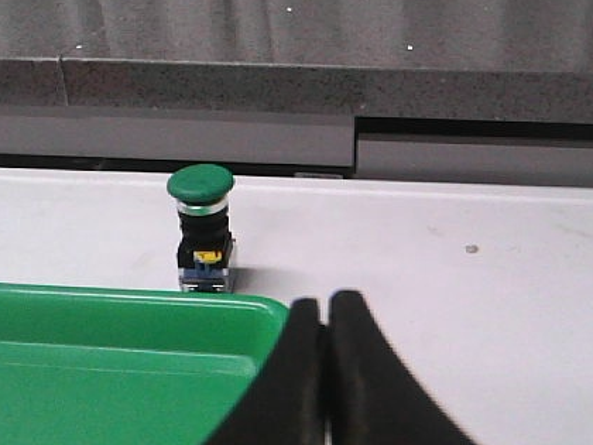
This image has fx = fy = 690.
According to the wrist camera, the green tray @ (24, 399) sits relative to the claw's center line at 16.5 centimeters down.
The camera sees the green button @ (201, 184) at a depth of 39.5 centimeters.
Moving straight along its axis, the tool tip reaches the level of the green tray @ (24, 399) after 18.6 centimeters.
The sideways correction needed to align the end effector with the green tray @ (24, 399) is 15.2 centimeters left.
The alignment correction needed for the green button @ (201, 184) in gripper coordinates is 7.3 centimeters left and 8.2 centimeters down.
